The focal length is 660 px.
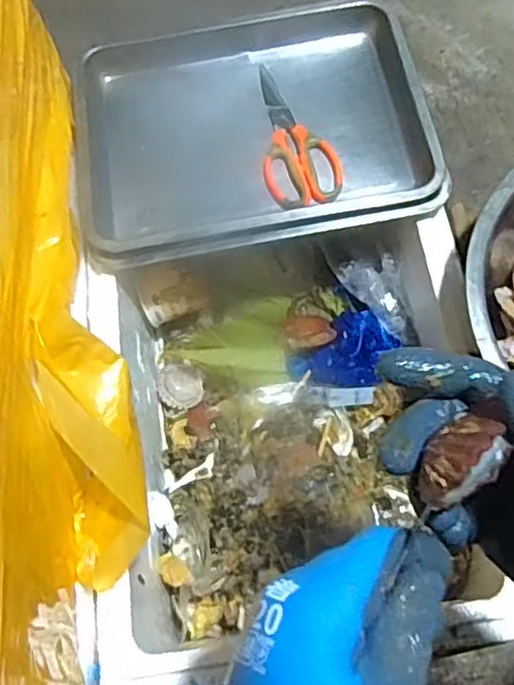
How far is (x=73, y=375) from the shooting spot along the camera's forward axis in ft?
1.642

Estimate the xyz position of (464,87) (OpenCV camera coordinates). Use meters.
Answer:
(0.359, -0.443, 1.105)

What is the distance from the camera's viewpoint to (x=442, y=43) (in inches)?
44.76

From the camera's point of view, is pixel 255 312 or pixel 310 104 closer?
pixel 310 104

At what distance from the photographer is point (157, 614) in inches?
26.85

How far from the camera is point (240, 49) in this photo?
804 millimetres

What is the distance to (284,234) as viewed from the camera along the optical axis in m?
0.690

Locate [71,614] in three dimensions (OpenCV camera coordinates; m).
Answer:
(-0.154, 0.224, 0.562)

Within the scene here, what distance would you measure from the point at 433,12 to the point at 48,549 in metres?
1.109

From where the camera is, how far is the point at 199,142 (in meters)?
0.741

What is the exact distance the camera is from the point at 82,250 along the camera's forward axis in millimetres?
709

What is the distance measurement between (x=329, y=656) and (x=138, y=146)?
0.606 meters

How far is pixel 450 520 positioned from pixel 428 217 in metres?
0.443

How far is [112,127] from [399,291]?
388 mm

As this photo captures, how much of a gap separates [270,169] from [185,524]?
0.401 metres

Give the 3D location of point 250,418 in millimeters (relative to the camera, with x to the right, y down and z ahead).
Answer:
(-7, 91, 811)

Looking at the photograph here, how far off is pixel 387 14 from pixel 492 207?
0.300 meters

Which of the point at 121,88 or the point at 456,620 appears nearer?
the point at 456,620

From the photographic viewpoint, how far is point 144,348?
799 millimetres

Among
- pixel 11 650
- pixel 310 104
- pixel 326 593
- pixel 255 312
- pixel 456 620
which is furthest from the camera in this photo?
pixel 255 312

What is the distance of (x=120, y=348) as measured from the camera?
0.682 metres

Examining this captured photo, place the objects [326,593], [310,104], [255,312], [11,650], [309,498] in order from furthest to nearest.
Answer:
[255,312], [310,104], [309,498], [11,650], [326,593]

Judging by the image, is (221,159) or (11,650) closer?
(11,650)
